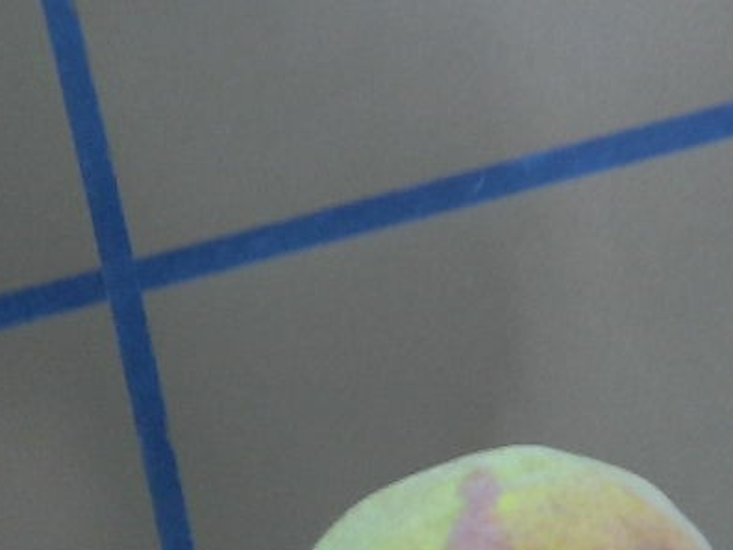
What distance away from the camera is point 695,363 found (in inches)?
11.01

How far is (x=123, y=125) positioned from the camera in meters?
0.309

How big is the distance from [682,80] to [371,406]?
0.509 feet

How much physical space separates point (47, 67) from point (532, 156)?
175 mm

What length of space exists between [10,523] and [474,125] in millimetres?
209

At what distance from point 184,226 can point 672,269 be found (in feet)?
0.554

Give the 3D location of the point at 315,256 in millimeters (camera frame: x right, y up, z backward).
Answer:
(-17, 7, -298)

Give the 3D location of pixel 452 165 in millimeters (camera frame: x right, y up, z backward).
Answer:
(30, 38, -294)

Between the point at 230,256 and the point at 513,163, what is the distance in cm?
10.3

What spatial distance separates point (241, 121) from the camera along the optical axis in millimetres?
304

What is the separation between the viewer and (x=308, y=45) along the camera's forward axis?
302 mm

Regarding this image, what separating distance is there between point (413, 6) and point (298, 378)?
136 mm

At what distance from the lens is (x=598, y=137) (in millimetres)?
287

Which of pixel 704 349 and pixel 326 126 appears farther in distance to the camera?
pixel 326 126

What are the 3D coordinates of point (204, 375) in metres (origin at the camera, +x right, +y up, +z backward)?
(-0.055, -0.034, -0.301)

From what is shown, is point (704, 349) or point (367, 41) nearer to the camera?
point (704, 349)

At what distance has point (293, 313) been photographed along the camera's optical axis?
29.8cm

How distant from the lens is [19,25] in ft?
1.034

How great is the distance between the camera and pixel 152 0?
31.0 centimetres

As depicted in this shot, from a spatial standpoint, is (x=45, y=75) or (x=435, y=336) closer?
(x=435, y=336)

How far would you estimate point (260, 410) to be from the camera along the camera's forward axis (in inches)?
11.73
